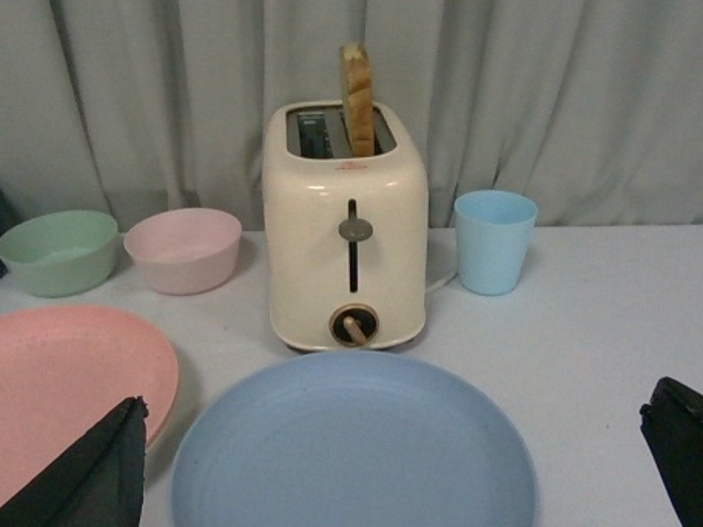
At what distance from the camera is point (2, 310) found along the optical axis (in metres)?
0.581

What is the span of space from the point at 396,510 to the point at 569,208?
45.1 centimetres

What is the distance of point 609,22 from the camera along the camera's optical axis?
23.30 inches

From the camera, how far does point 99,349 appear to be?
51.5cm

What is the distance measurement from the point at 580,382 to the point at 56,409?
16.20 inches

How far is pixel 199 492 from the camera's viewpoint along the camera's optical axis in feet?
1.264

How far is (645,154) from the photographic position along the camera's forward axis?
669 mm

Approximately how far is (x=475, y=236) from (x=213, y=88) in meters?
0.292

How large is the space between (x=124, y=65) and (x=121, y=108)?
0.150 feet

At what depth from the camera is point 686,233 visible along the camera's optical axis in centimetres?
71.1

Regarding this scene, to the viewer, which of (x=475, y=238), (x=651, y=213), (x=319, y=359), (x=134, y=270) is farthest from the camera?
(x=651, y=213)

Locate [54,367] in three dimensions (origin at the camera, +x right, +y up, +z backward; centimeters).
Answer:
(-24.9, -8.7, -50.2)

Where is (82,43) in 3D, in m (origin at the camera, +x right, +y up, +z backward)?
(-0.263, 0.215, -0.585)

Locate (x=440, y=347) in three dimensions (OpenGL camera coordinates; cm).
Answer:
(7.6, -7.3, -53.6)

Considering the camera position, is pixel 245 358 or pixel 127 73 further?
pixel 127 73

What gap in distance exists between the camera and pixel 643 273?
64.0 centimetres

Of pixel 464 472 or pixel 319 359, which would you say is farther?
pixel 319 359

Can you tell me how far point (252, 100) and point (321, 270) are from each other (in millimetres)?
236

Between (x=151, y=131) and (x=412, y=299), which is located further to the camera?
(x=151, y=131)

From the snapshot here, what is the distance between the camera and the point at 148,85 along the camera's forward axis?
592 mm

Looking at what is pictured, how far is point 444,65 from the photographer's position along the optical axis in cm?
61.0

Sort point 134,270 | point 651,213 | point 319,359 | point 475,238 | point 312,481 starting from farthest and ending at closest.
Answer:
point 651,213
point 134,270
point 475,238
point 319,359
point 312,481

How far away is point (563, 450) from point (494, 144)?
0.341 meters
